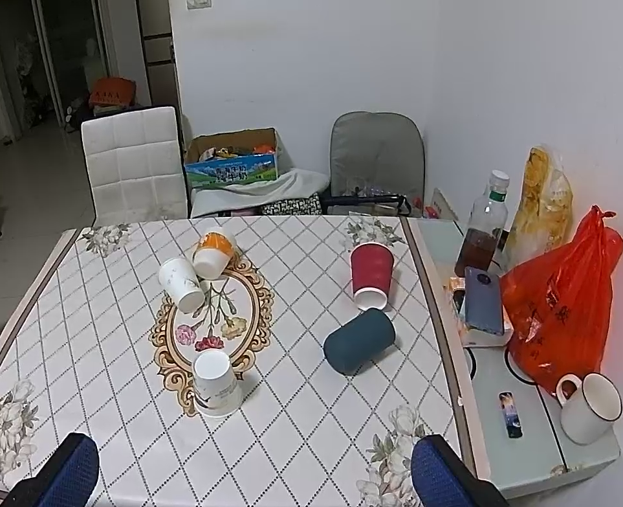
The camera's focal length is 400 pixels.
[request] If I'm looking through this camera, how far away is the phone located at (484,299)?
[reply] Approx. 26.3in.
[request] For this image, determine the depth of the spot at pixel (343,379).
[reply] Approx. 23.6in.
[request] What is the distance between the camera and the orange bag located at (561,306)?
[reply] Approx. 22.1in.
[request] Identify whichever of the side shelf located at (534,456) and the bottle located at (482,228) lies farther from the camera.
[reply] The bottle.
[request] Relative to the spot at pixel (400,469), how far back does the spot at pixel (79,49) sit?
[reply] Approx. 122.3in.
[request] The spot at pixel (417,131) closer than the white mug located at (590,406)?
[reply] No.
